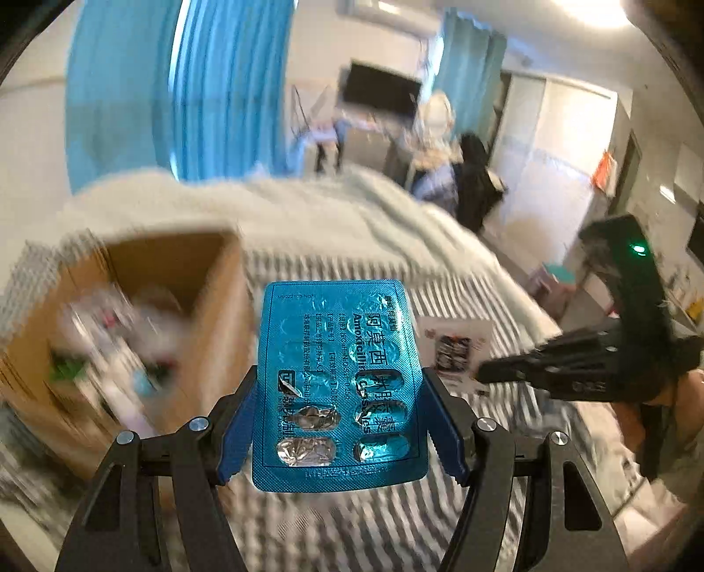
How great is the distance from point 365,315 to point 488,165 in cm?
311.8

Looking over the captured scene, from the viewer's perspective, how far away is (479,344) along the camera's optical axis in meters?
0.187

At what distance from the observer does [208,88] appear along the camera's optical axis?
1533 millimetres

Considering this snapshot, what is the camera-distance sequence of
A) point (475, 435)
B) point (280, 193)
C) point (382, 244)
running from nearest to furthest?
1. point (475, 435)
2. point (382, 244)
3. point (280, 193)

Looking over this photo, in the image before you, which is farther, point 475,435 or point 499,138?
point 499,138

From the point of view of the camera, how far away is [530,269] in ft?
6.897

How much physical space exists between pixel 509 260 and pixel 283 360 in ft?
9.045

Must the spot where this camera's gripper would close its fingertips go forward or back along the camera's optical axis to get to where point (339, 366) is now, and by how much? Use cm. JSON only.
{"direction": "back", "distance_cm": 2.2}

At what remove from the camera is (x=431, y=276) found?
1.686ft

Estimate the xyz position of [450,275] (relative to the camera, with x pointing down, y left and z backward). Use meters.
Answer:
(-0.055, -0.229, -0.540)

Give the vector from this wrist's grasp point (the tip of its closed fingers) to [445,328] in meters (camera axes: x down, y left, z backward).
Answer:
(-0.015, -0.076, -0.058)

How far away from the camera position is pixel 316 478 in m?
0.087

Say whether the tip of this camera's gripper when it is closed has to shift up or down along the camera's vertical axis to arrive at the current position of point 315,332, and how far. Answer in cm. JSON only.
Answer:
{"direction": "up", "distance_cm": 2.1}

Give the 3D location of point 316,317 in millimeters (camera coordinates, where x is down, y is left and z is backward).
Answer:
(7, 11, -119)

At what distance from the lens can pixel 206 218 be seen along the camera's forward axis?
559 millimetres

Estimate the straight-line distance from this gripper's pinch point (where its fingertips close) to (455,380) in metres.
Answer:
0.110

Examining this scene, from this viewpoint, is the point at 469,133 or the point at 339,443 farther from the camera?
the point at 469,133

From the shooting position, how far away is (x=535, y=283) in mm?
1363

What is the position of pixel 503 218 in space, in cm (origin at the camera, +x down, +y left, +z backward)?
(-84.7, -164.3, -231.1)

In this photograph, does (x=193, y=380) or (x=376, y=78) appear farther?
(x=376, y=78)

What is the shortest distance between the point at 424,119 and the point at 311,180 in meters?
2.036

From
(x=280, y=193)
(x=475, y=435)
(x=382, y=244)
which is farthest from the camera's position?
(x=280, y=193)

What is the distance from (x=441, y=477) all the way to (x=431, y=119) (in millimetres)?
2812

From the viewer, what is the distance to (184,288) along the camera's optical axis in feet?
1.065

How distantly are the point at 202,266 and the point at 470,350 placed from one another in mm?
314

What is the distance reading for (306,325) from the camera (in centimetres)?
11.7

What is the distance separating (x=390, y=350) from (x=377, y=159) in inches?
90.49
